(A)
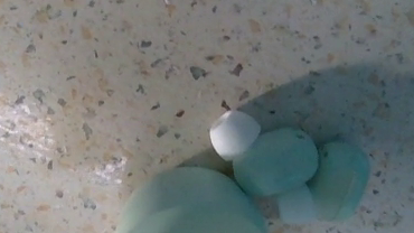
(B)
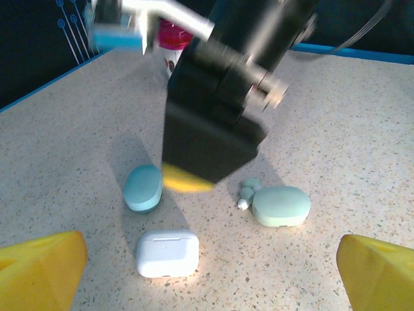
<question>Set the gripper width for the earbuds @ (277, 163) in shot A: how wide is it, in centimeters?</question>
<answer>approximately 1.9 centimeters</answer>
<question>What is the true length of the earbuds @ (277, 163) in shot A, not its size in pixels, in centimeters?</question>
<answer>approximately 3.8 centimeters</answer>
